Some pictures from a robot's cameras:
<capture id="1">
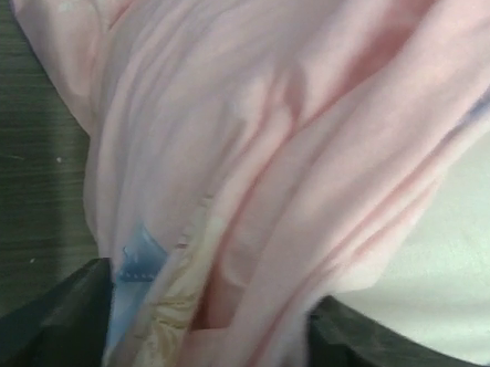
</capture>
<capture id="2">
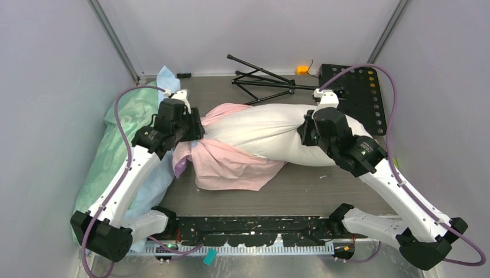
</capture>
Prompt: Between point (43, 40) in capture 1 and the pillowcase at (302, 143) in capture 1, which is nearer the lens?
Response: The pillowcase at (302, 143) in capture 1.

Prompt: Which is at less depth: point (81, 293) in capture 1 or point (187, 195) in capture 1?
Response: Point (81, 293) in capture 1.

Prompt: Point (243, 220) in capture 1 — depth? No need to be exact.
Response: 5 inches.

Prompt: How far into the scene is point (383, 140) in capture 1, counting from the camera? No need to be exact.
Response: 5 inches.

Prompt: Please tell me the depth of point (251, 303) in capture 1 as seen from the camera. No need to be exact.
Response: 4 inches.

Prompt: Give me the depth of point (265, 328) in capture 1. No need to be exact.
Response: 4 inches.

